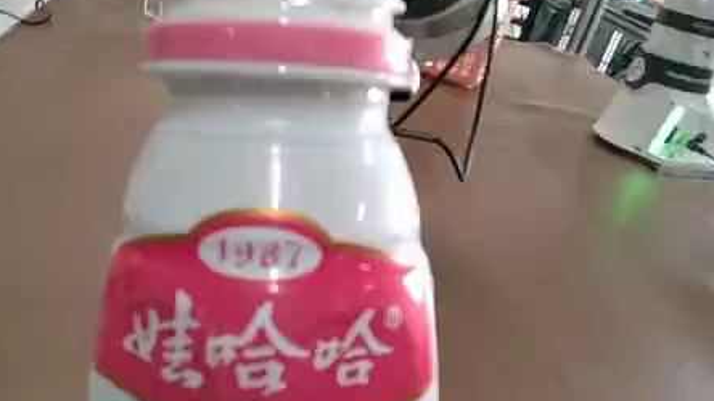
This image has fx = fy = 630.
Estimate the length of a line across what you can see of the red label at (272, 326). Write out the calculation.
Actual span ≈ 4.5 cm
Opposite edges: (102, 326), (430, 326)
Apparent span = 430 − 102 = 328 px
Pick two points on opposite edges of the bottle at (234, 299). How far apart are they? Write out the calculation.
Actual span ≈ 4.5 cm
Opposite edges: (103, 299), (431, 299)
Apparent span = 431 − 103 = 328 px
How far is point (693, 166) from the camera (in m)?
0.95
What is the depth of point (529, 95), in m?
1.16
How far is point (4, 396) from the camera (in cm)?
37.1
